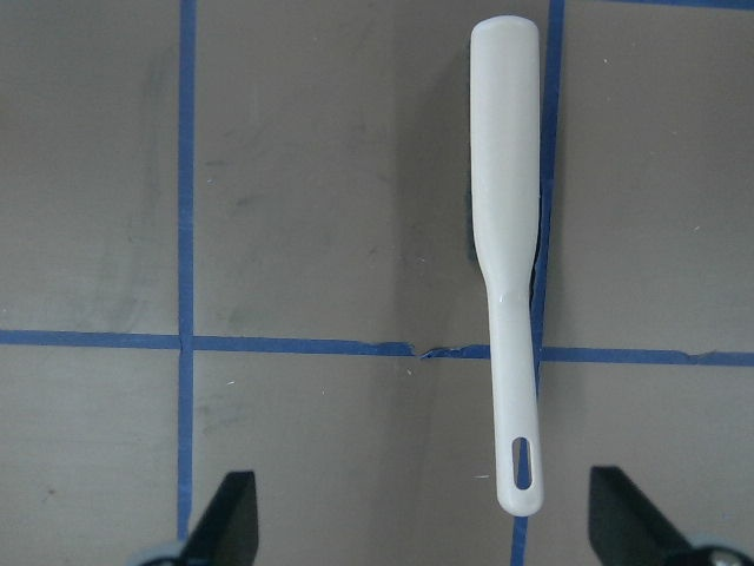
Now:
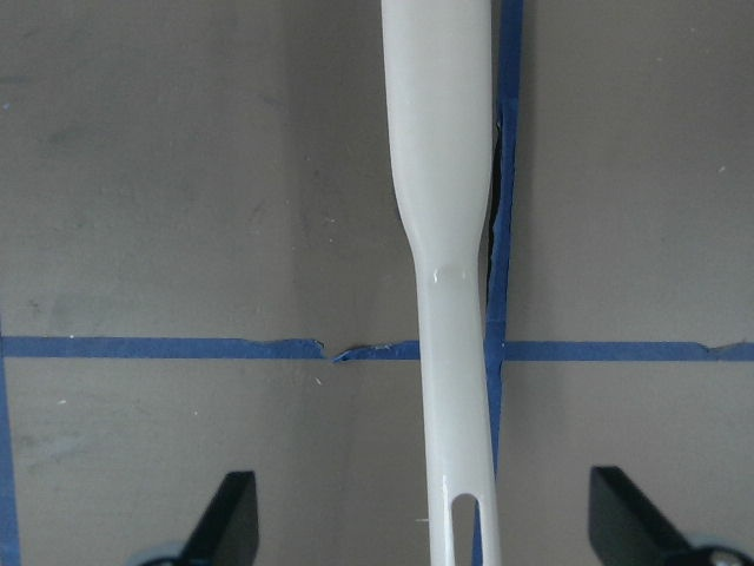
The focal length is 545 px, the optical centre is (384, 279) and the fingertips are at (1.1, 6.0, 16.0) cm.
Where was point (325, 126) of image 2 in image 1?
[421, 196]
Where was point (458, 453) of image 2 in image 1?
[517, 412]
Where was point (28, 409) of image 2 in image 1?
[208, 387]
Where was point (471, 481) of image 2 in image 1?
[525, 430]
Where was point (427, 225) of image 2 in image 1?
[496, 263]
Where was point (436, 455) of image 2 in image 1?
[501, 412]
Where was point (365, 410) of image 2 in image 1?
[441, 394]
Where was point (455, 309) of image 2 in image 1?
[515, 321]
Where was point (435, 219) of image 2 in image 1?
[502, 262]
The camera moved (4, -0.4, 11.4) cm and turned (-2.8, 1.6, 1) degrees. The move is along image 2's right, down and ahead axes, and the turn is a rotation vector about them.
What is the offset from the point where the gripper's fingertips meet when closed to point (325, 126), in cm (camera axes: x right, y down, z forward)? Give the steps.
Match in image 1: (421, 196)
Lens distortion: small
Without the rotation = (421, 196) rotated by (2.8, -1.6, -1) degrees = (404, 168)
Shift in x = 404 − 325 = 79 px
Pixels from centre = 404 − 384 = 20 px
Depth = (focal length × move right − pixels from centre × move ahead) / shift = (545 × 4 − 20 × 11.4) / 79 = (2180 − 228) / 79 = 1952 / 79 = 24.7 cm
Right of the camera = (x − centre x) × depth / focal length = (325 − 384) × 24.7 / 545 = -2.7 cm
Down from the camera = (y − centre y) × depth / focal length = (126 − 279) × 24.7 / 545 = -6.9 cm
Offset = (right, down, depth) − fingertips = (-2.7, -6.9, 24.7) − (1.1, 6.0, 16.0) = (-3.8, -12.9, 8.7) cm
If I closed now, would that point be between the fingertips? no
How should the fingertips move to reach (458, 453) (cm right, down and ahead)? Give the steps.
Match in image 1: (517, 412)
Lens distortion: small
Without the rotation = (517, 412) rotated by (2.8, -1.6, -1) degrees = (502, 381)
Shift in y = 381 − 453 = -72 px
Pixels from centre = 381 − 279 = 102 px
Depth = (focal length × move down − pixels from centre × move ahead) / shift = (545 × (-0.4) − 102 × 11.4) / (-72) = (-218 − 1162.8) / (-72) = -1380.8 / (-72) = 19.2 cm
Right of the camera = (x − centre x) × depth / focal length = (458 − 384) × 19.2 / 545 = 2.6 cm
Down from the camera = (y − centre y) × depth / focal length = (453 − 279) × 19.2 / 545 = 6.1 cm
Offset = (right, down, depth) − fingertips = (2.6, 6.1, 19.2) − (1.1, 6.0, 16.0) = (1.5, 0.1, 3.2) cm
If I closed now, would that point be between the fingertips? no
